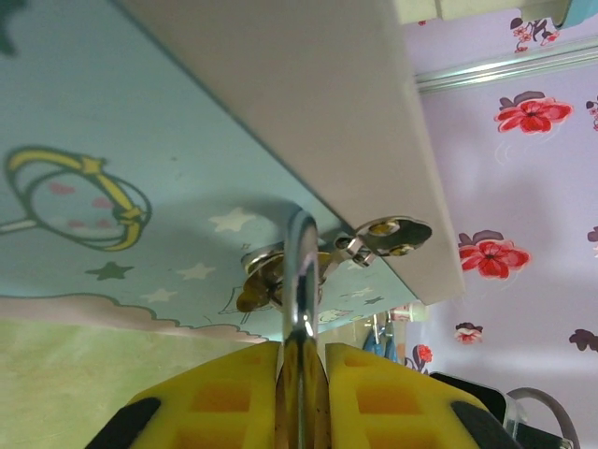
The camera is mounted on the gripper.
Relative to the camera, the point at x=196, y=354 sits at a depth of 168 millimetres.
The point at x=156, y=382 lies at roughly 147 millimetres from the camera.
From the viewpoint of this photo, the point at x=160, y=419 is 57 millimetres away.
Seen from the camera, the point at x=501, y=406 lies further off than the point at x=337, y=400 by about 102 millimetres.
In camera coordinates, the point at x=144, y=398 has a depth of 63 millimetres.
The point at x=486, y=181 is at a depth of 680 millimetres.
